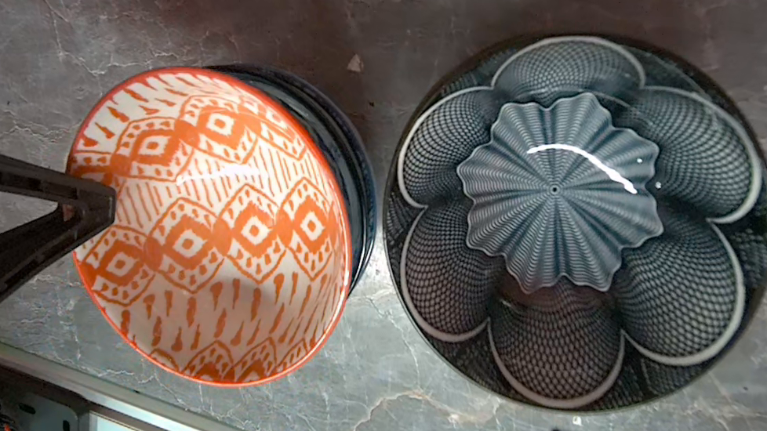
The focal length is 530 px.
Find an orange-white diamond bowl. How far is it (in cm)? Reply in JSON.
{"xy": [212, 223], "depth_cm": 24.7}
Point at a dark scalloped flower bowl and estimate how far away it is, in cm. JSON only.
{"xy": [576, 223], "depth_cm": 20.4}
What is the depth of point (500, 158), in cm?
20.2
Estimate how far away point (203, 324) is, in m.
0.238
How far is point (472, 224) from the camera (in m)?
0.207
